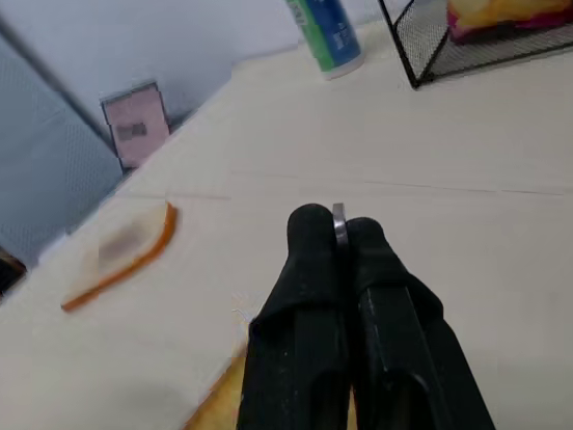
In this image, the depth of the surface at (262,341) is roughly 2.6 inches.
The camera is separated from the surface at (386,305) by 2.5 inches.
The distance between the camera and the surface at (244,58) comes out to 32.9 inches.
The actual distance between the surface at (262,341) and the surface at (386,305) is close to 0.8 inches.
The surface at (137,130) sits 42.7 inches from the camera.
